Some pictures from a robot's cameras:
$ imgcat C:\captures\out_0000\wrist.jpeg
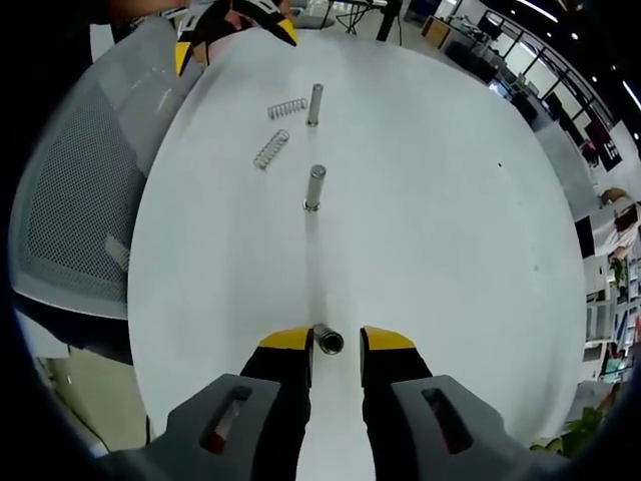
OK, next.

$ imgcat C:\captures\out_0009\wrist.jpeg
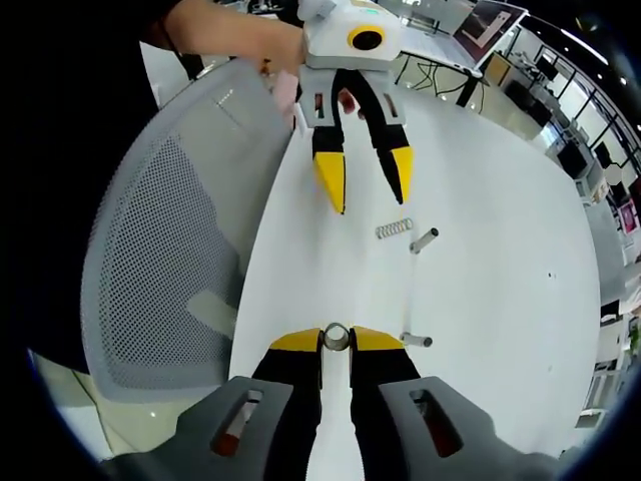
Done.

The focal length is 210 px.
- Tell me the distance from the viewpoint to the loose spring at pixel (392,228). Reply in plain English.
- 27.9 cm.
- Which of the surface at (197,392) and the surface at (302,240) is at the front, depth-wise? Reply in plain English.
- The surface at (197,392), I think.
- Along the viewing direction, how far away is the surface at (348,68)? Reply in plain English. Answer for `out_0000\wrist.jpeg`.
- It's 31.3 cm away.
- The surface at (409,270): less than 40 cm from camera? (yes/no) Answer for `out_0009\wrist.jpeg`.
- yes
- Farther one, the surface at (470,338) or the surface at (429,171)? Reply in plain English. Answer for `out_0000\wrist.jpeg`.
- The surface at (429,171).
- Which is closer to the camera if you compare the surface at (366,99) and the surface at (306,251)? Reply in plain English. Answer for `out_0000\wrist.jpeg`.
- It looks like the surface at (306,251) is nearer.
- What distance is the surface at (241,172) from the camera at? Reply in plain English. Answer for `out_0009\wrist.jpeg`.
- 26.8 cm from the camera.
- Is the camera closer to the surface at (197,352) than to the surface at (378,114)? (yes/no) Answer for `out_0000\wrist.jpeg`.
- yes
